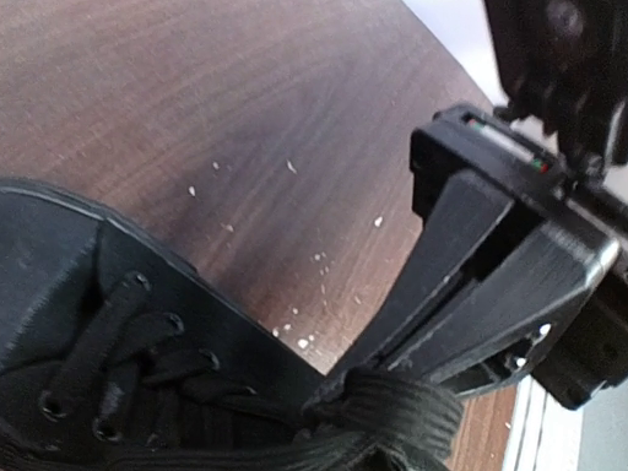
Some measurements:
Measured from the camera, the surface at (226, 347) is 13.3 cm away.
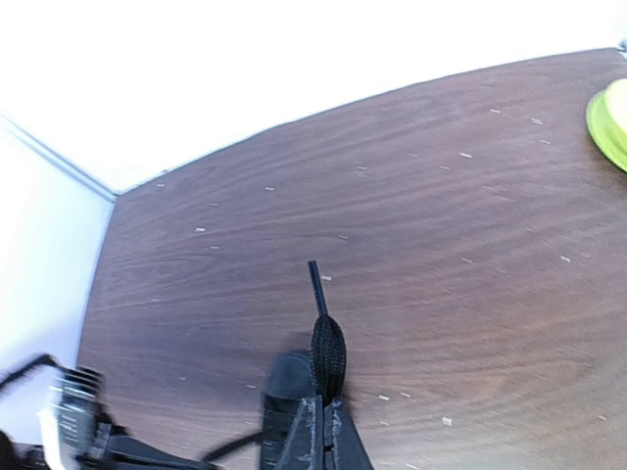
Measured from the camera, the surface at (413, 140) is 41.7 cm away.
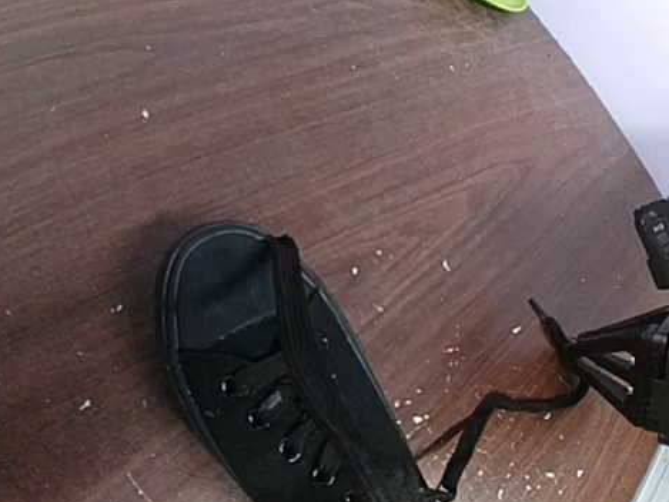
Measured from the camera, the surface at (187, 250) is 19.5 cm away.
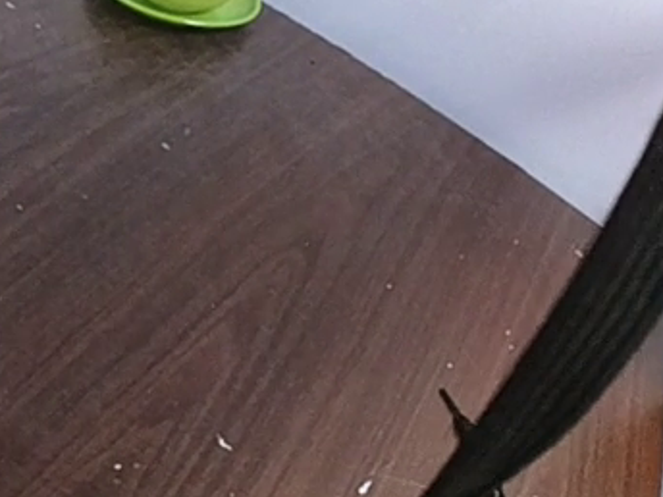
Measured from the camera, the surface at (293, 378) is 31.4 cm away.
